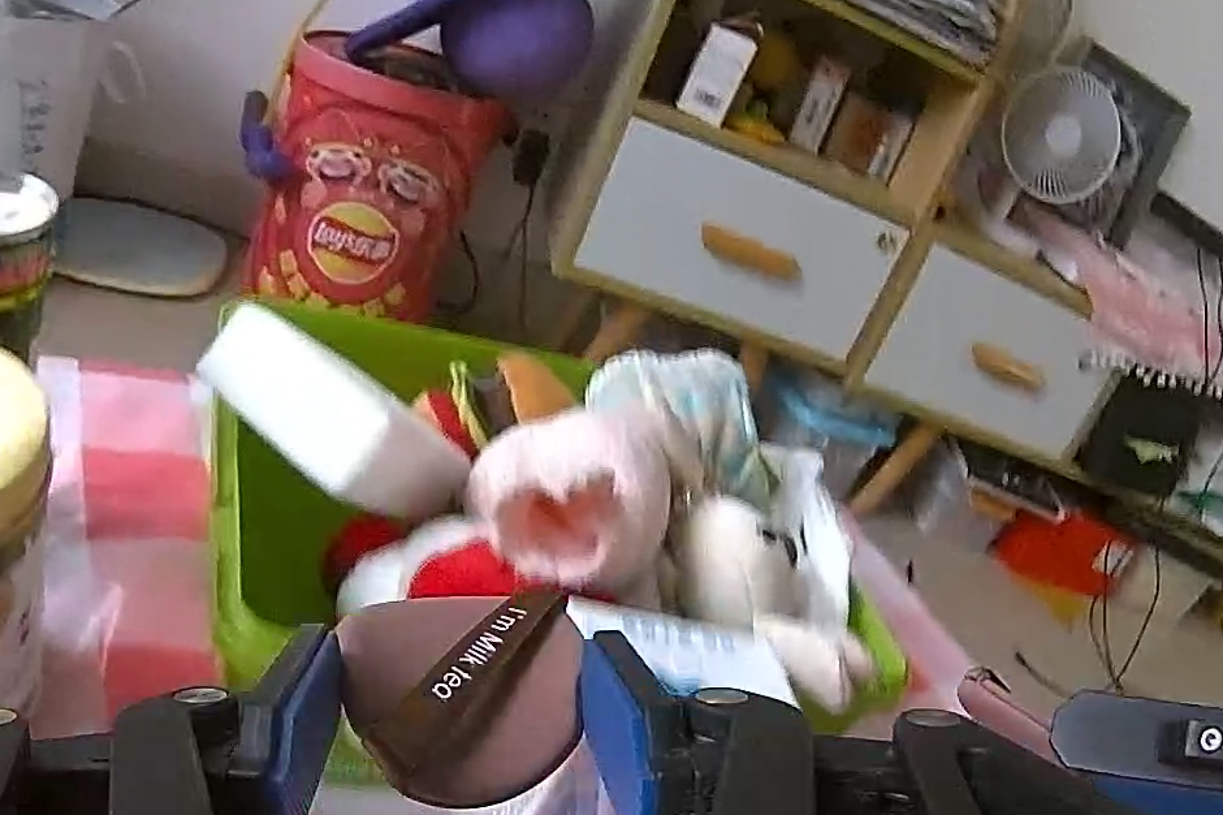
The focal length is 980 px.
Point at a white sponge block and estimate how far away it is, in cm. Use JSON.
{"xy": [364, 447], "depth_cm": 28.8}
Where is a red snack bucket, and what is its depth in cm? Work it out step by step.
Location: (357, 229)
Opposite edges: (283, 156), (455, 229)
Span in pixels = √((455 - 283)² + (229 - 156)²) = 187 px
Actual span ≈ 21.9 cm
Distance from the camera = focal length × actual span / span in pixels = 980 × 21.9 / 187 = 114.8 cm
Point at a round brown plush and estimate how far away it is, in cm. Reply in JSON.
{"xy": [393, 641], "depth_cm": 16.0}
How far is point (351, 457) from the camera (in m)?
0.288
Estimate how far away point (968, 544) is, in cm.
129.6
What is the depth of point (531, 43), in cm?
98.0
